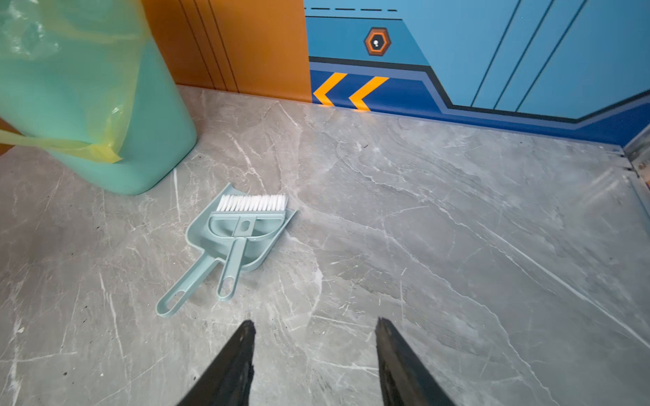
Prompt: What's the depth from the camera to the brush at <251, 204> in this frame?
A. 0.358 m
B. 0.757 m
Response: A

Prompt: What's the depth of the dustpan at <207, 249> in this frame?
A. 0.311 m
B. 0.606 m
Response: A

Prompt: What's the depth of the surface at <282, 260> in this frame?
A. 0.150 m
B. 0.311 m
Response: B

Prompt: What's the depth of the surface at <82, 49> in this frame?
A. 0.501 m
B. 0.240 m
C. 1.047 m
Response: B

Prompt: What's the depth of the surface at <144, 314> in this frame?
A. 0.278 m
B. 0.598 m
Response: A

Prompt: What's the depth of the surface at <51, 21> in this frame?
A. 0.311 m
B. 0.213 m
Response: B

